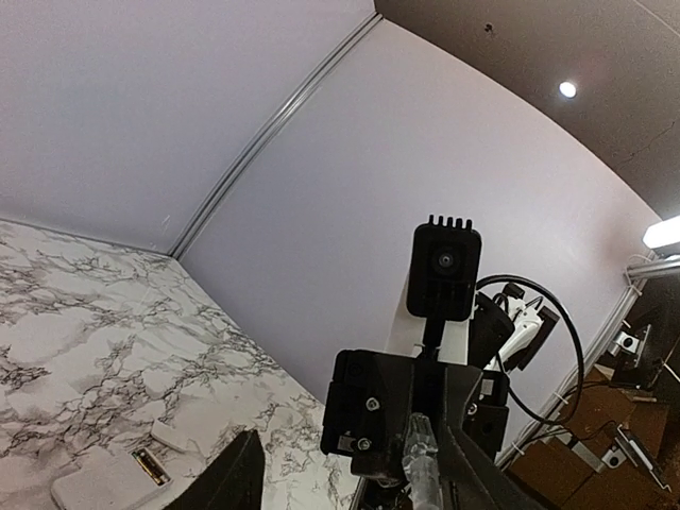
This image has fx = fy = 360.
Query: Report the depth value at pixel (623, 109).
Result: Roughly 160.4 centimetres
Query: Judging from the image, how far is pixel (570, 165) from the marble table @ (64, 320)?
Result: Roughly 109.3 centimetres
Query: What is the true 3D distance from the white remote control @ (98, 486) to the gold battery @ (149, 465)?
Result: Roughly 7.5 centimetres
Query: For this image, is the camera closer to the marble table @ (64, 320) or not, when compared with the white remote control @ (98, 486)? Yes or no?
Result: No
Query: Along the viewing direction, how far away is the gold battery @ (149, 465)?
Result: Roughly 29.3 centimetres
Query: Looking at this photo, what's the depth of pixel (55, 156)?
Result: Roughly 46.8 centimetres
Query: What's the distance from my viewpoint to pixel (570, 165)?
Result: Roughly 78.1 centimetres
